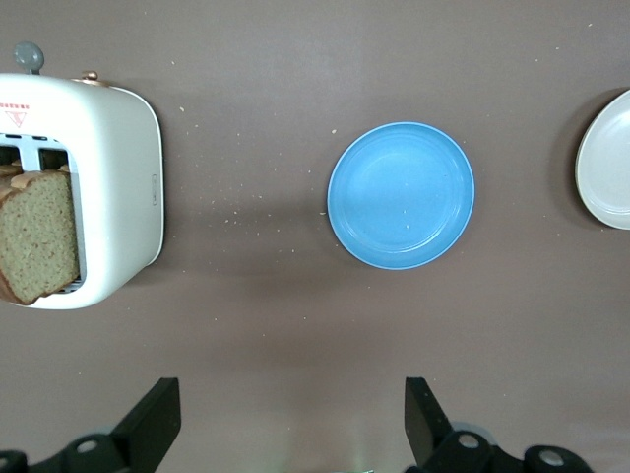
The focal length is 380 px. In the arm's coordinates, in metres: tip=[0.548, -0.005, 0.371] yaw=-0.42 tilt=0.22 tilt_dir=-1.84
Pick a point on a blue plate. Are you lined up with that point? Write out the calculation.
Blue plate: at (401, 189)
Spot straight below the gripper: (300, 201)
Offset right in the image ≈ 0.138 m
Offset up in the image ≈ 0.013 m
Image right, in the arm's axes = (cos(yaw), sin(yaw)) = (cos(-0.42), sin(-0.42)) = (0.913, -0.408)
Image up, in the arm's axes = (-sin(yaw), cos(yaw)) = (0.408, 0.913)
Move = offset right × image right + offset up × image up = 0.138 × (0.913, -0.408) + 0.013 × (0.408, 0.913) = (0.131, -0.044) m
Goal = tip + move = (0.548, -0.005) + (0.131, -0.044) = (0.679, -0.049) m
Length of the move = √(0.131² + (-0.044)²) = 0.138 m
Lined up (within 0.02 m)? 0.138 ≥ 0.02, so no
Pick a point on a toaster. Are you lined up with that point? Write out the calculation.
Toaster: at (91, 125)
Spot straight below the gripper: (300, 201)
Offset right in the image ≈ -0.183 m
Offset up in the image ≈ 0.109 m
Image right, in the arm's axes = (cos(yaw), sin(yaw)) = (cos(-0.42), sin(-0.42)) = (0.913, -0.408)
Image up, in the arm's axes = (-sin(yaw), cos(yaw)) = (0.408, 0.913)
Move = offset right × image right + offset up × image up = -0.183 × (0.913, -0.408) + 0.109 × (0.408, 0.913) = (-0.123, 0.174) m
Goal = tip + move = (0.548, -0.005) + (-0.123, 0.174) = (0.425, 0.169) m
Length of the move = √((-0.123)² + 0.174²) = 0.213 m
Lined up (within 0.02 m)? 0.213 ≥ 0.02, so no
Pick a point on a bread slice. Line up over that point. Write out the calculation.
Bread slice: at (37, 232)
Spot straight below the gripper: (300, 201)
Offset right in the image ≈ -0.226 m
Offset up in the image ≈ 0.022 m (as if seen from straight overhead; perspective puts the point's pixel below the landing spot)
Image right, in the arm's axes = (cos(yaw), sin(yaw)) = (cos(-0.42), sin(-0.42)) = (0.913, -0.408)
Image up, in the arm's axes = (-sin(yaw), cos(yaw)) = (0.408, 0.913)
Move = offset right × image right + offset up × image up = -0.226 × (0.913, -0.408) + 0.022 × (0.408, 0.913) = (-0.197, 0.112) m
Goal = tip + move = (0.548, -0.005) + (-0.197, 0.112) = (0.351, 0.107) m
Length of the move = √((-0.197)² + 0.112²) = 0.227 m
Lined up before moving (within 0.02 m)? 0.227 ≥ 0.02, so no
